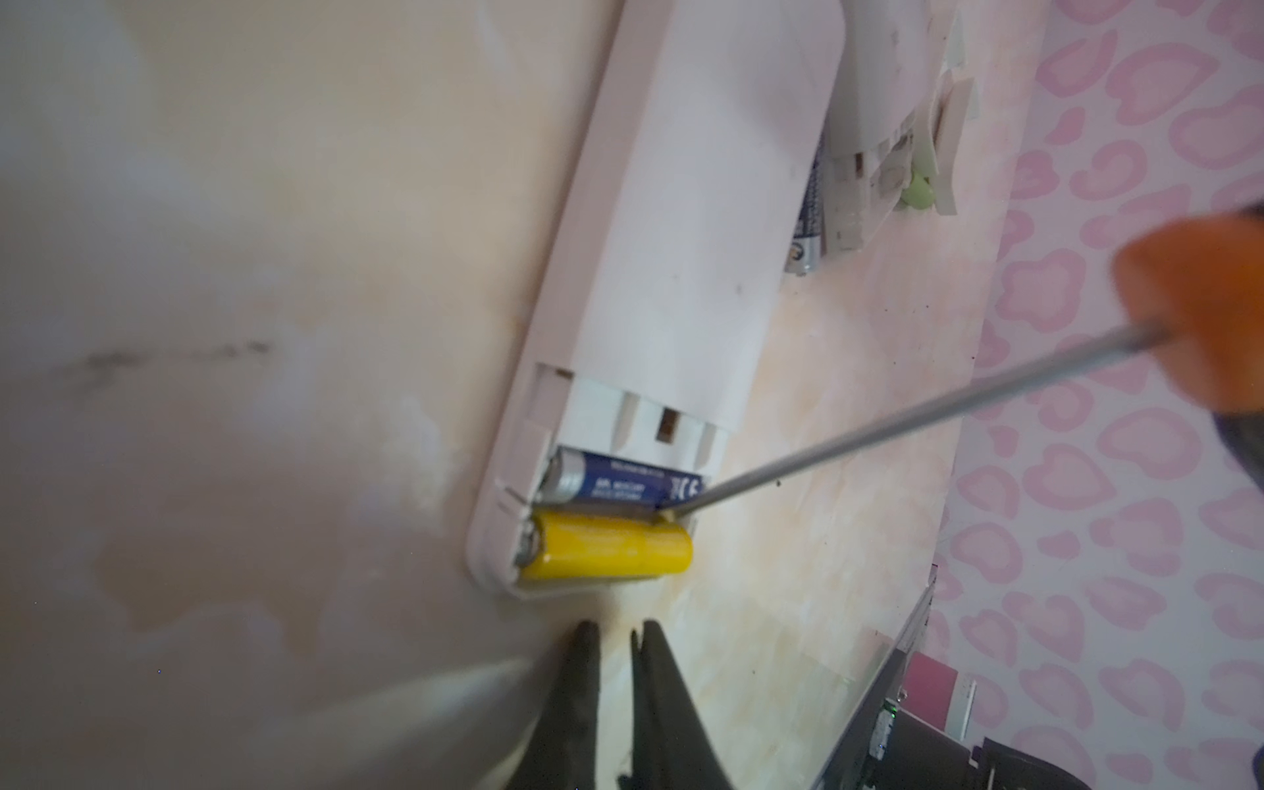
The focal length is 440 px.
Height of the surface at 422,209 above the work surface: 0 cm
